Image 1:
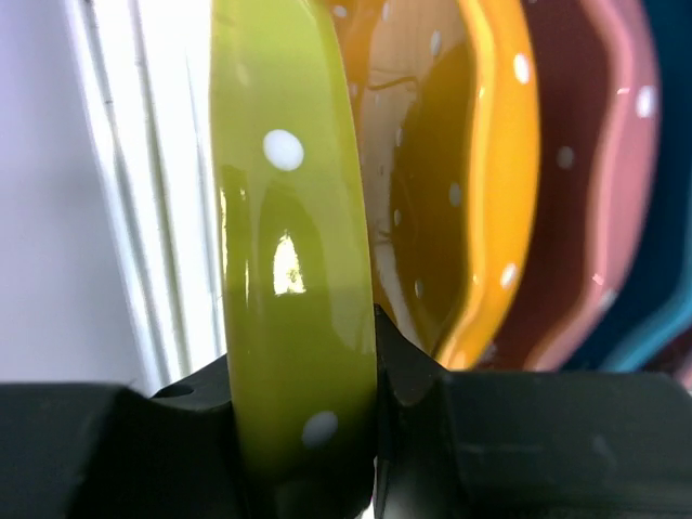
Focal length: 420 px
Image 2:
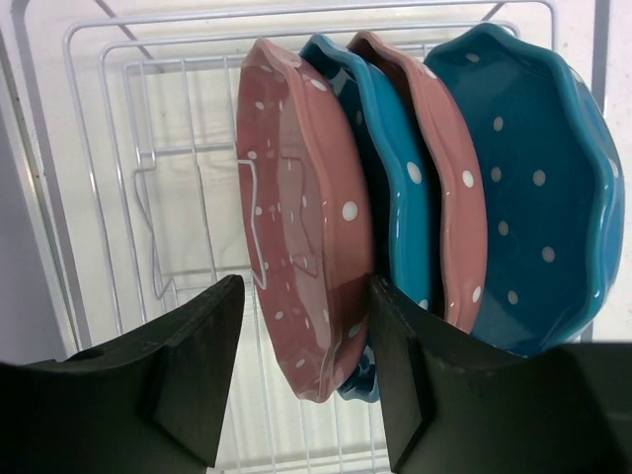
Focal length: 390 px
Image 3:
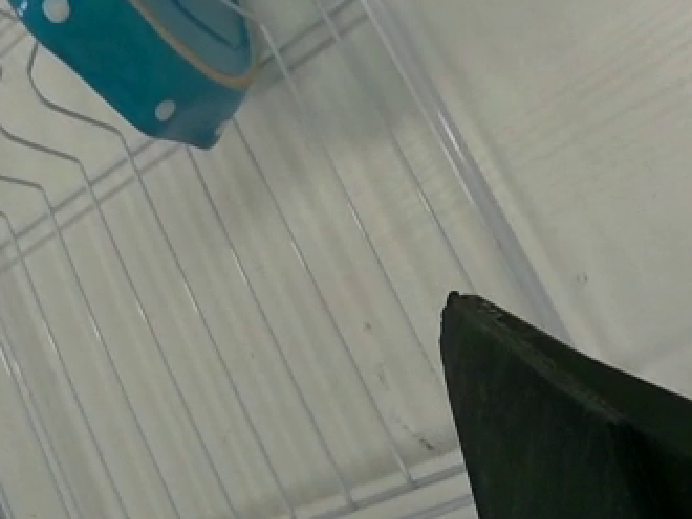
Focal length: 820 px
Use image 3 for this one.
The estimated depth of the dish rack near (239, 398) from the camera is 390mm.
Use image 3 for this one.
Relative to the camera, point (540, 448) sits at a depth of 111mm.
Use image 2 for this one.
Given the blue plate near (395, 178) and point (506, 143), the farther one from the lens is point (506, 143).
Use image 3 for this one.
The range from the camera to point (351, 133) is 361mm.
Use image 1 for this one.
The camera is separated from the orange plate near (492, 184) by 91mm.
